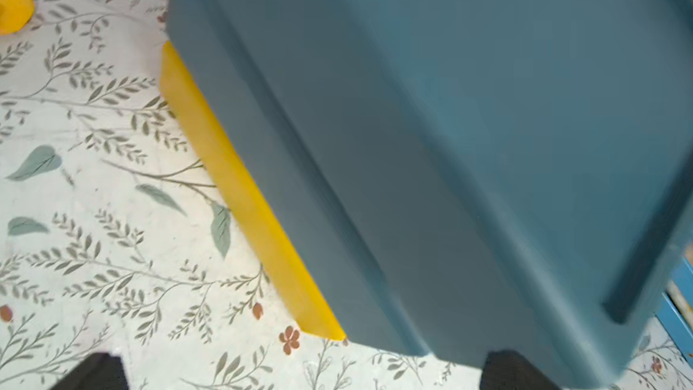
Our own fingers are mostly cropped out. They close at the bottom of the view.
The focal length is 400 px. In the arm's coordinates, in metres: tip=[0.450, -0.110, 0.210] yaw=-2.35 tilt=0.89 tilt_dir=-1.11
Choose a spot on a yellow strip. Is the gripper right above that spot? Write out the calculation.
Yellow strip: pixel (300, 294)
Going straight down, the gripper lands at: (204, 331)
Gap right in the picture ~ 0.051 m
Gap up in the picture ~ 0.021 m
Picture right, in the arm's axes = (cos(yaw), sin(yaw)) = (cos(-2.35), sin(-2.35)) = (-0.703, -0.711)
Picture up, in the arm's axes = (-sin(yaw), cos(yaw)) = (0.711, -0.703)
Move = gap right * picture right + gap up * picture up = 0.051 * (-0.703, -0.711) + 0.021 * (0.711, -0.703) = (-0.021, -0.051) m
New position = tip + move = (0.450, -0.110) + (-0.021, -0.051) = (0.429, -0.161) m
Length of the move = sqrt((-0.021)**2 + (-0.051)**2) = 0.055 m
Lined up (within 0.02 m)? 0.055 >= 0.02, so no
